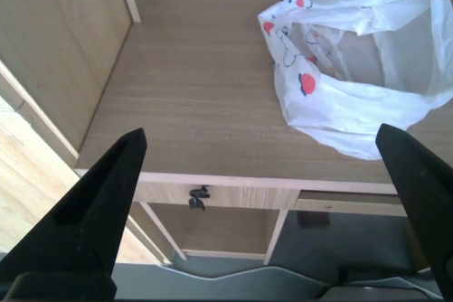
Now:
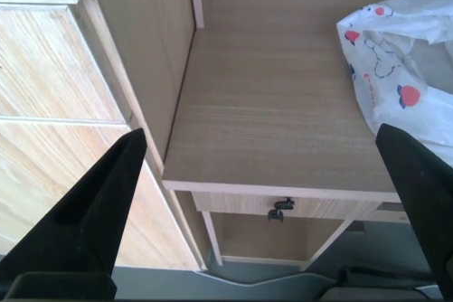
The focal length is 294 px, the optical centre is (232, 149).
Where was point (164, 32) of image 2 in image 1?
[72, 24]
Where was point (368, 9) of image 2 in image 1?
[289, 1]
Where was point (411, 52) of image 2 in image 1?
[339, 44]
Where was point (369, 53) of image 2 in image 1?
[279, 43]
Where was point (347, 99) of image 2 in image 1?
[269, 89]
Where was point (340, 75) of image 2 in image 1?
[264, 66]
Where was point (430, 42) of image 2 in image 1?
[359, 33]
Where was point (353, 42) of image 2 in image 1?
[269, 33]
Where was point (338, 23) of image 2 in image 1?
[259, 15]
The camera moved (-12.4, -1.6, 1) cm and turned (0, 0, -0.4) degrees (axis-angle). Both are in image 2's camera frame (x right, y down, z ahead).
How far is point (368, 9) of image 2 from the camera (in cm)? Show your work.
Match in image 1: (289, 1)
Lens distortion: small
With the camera's turn undone = (289, 1) rotated by (0, 0, 0.4) degrees = (290, 1)
Shift in x = 290 - 368 = -78 px
Pixels from centre = 290 - 232 = 58 px
Depth = (focal length · move right - pixels from centre · move ahead) / shift = (294 · (-12.4) - 58 · 1) / (-78) = (-3645.6 - 58) / (-78) = -3703.6 / (-78) = 47.5 cm
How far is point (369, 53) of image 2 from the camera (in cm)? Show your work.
Match in image 1: (279, 43)
Lens distortion: small
With the camera's turn undone = (279, 43) rotated by (0, 0, 0.4) degrees = (280, 43)
Shift in x = 280 - 369 = -89 px
Pixels from centre = 280 - 232 = 48 px
Depth = (focal length · move right - pixels from centre · move ahead) / shift = (294 · (-12.4) - 48 · 1) / (-89) = (-3645.6 - 48) / (-89) = -3693.6 / (-89) = 41.5 cm
